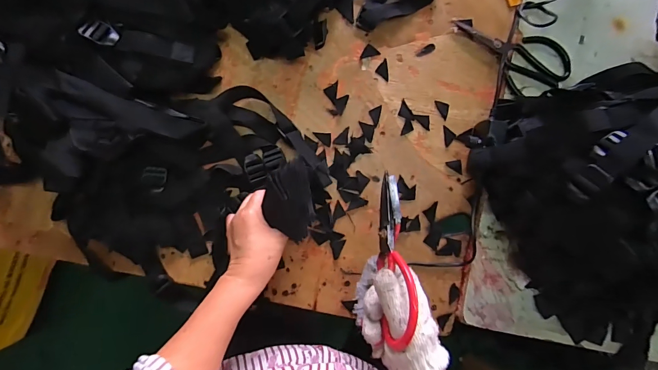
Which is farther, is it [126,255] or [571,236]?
[126,255]

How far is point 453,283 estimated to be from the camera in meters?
0.52

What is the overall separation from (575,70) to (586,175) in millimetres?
221

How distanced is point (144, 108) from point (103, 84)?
0.06 m

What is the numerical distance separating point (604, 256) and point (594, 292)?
0.269 ft

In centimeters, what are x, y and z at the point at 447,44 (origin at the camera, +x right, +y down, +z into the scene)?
(17.5, -20.7, 51.6)

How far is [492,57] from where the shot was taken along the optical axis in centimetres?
51.3

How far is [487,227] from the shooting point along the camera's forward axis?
51.2 centimetres

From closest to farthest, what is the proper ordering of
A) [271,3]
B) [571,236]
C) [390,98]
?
[571,236]
[271,3]
[390,98]

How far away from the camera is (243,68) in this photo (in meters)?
0.51

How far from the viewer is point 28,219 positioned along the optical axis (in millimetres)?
494

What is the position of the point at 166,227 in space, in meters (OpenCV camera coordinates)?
(-0.227, 0.059, 0.488)

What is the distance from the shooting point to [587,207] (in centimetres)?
38.2

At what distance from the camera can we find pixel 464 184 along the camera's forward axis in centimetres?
52.3

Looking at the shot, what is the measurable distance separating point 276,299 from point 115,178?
0.890 ft

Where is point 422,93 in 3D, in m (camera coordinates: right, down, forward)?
(0.138, -0.135, 0.516)

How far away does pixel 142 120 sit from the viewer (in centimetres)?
44.2

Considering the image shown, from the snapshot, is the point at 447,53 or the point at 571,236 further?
the point at 447,53

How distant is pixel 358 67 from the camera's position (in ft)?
1.70

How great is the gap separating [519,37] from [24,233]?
30.11 inches

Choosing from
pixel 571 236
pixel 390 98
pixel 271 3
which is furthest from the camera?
pixel 390 98

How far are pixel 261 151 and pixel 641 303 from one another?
0.55 m

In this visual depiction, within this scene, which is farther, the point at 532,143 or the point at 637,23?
the point at 637,23
